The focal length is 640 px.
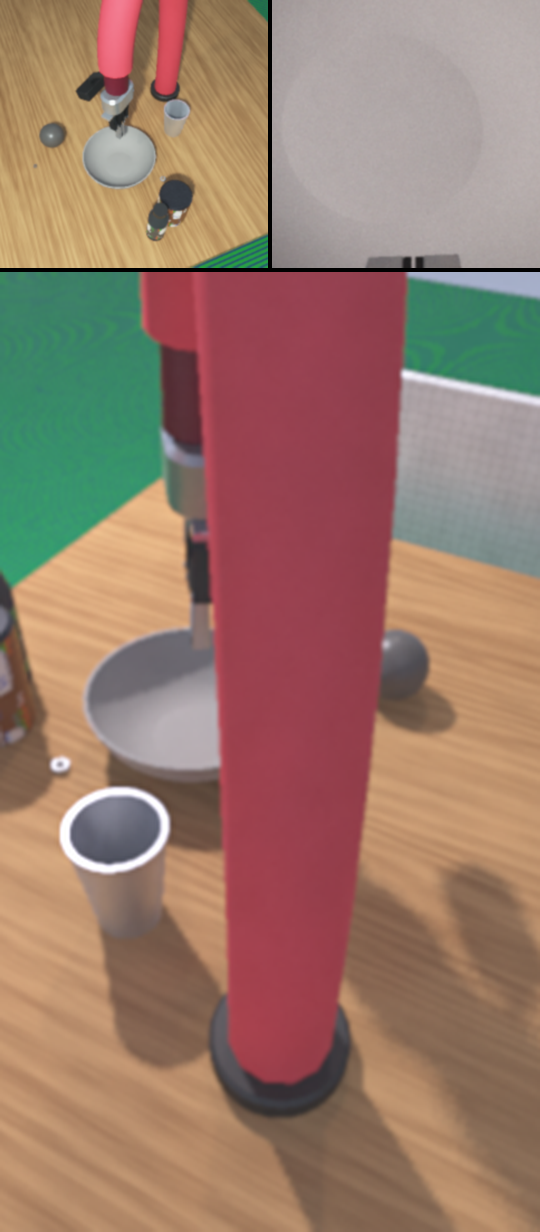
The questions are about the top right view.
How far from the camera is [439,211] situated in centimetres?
24.8

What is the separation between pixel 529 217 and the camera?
23.7 centimetres

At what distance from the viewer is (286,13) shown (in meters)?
0.22

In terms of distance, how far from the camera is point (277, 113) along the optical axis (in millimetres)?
237

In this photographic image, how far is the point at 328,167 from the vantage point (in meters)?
0.24

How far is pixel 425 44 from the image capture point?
227mm

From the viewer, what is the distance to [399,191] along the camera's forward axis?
0.25 m

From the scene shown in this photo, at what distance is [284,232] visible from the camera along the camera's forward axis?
24.8 cm

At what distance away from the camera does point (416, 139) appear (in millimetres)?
238
